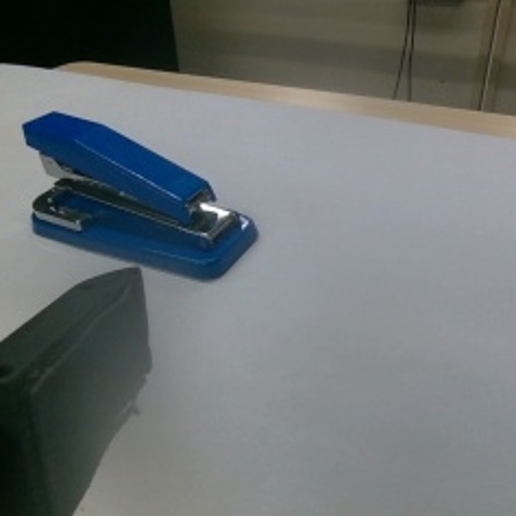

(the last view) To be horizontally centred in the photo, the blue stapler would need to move right.
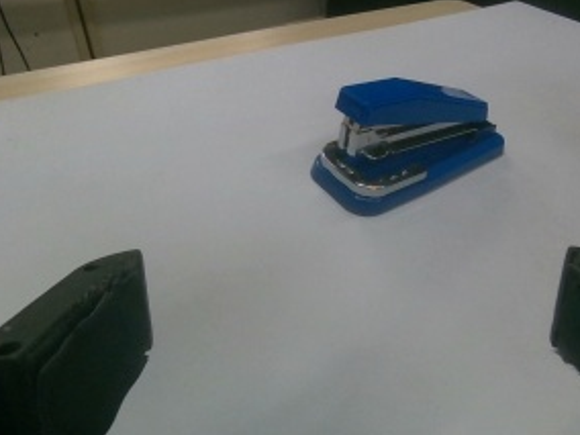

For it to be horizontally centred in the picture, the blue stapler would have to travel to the left.
